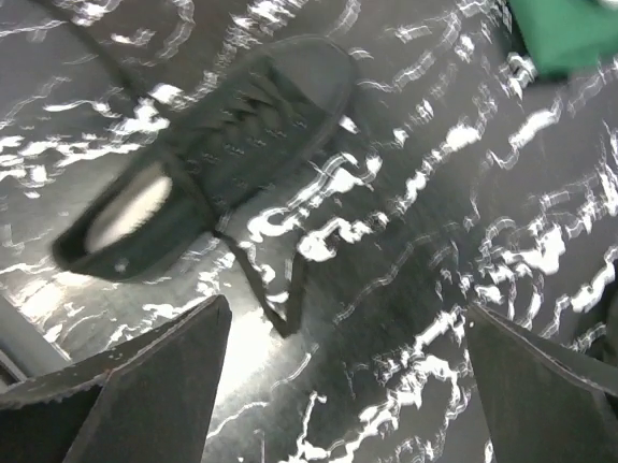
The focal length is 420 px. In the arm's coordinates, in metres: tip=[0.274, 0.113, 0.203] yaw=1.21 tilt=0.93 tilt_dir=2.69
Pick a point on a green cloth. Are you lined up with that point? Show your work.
Green cloth: pixel (572, 33)
Spot straight below the gripper: (319, 296)
Gap right in the picture ≈ 0.210 m
Gap up in the picture ≈ 0.216 m
Picture right, in the arm's axes = (cos(yaw), sin(yaw)) = (cos(1.21), sin(1.21)) = (0.353, 0.936)
Picture up, in the arm's axes = (-sin(yaw), cos(yaw)) = (-0.936, 0.353)
Move = gap right × picture right + gap up × picture up = 0.210 × (0.353, 0.936) + 0.216 × (-0.936, 0.353) = (-0.128, 0.273) m
New position = tip + move = (0.274, 0.113) + (-0.128, 0.273) = (0.146, 0.386) m
Distance to move = √((-0.128)² + 0.273²) = 0.302 m
Lined up (within 0.02 m)? 0.302 ≥ 0.02, so no
